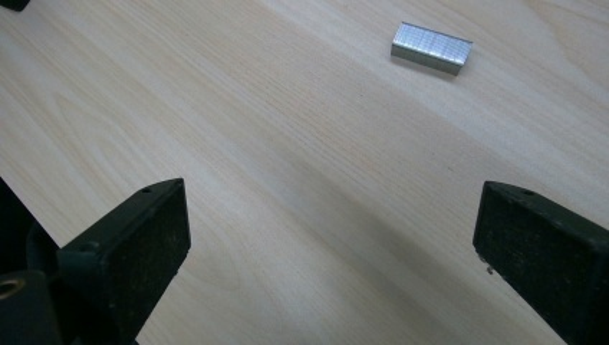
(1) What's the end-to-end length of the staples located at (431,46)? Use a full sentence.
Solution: The physical length of the staples located at (431,46) comes to roughly 0.03m.
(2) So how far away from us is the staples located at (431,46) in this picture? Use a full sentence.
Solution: From the viewpoint of this photo, the staples located at (431,46) is 0.14m away.
